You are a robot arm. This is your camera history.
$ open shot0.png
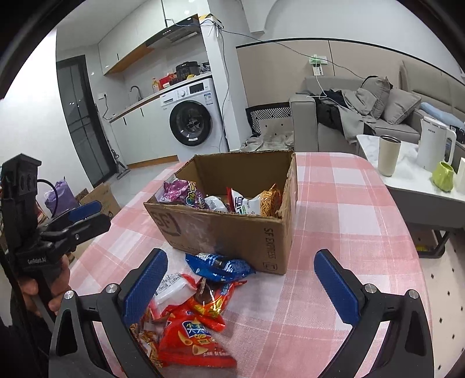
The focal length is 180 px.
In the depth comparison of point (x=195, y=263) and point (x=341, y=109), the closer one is point (x=195, y=263).
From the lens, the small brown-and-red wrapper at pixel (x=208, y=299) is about 7.5 inches away.
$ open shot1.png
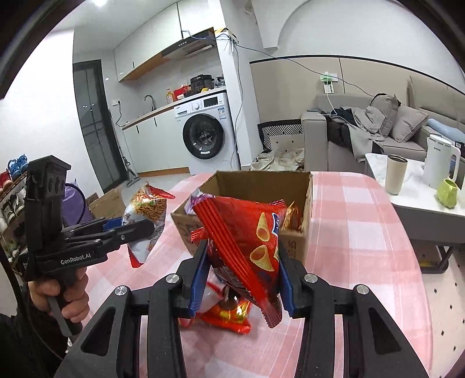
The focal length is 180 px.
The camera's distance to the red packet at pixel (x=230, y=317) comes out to 7.7 inches.
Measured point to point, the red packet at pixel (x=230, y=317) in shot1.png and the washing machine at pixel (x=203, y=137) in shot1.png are 77.9 inches apart.
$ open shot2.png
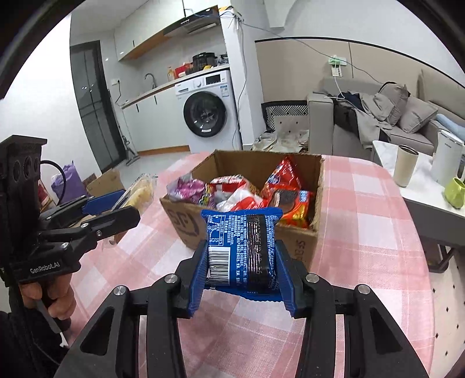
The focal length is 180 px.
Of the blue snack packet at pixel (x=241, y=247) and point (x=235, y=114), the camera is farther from point (x=235, y=114).
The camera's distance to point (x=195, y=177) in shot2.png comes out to 12.1 inches.
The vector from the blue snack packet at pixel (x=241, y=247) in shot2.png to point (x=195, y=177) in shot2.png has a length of 8.6 inches.
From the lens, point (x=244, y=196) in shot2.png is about 9.6 inches away.
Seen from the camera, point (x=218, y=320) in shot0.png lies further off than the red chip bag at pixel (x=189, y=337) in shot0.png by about 1.5 inches.
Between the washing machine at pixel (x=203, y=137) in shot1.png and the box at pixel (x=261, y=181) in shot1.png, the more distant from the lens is the washing machine.
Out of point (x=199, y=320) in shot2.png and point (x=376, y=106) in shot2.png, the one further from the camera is point (x=376, y=106) in shot2.png.
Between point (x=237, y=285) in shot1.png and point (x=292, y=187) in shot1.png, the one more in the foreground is point (x=237, y=285) in shot1.png.
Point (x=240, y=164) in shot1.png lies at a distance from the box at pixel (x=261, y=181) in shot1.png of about 65.3 inches.
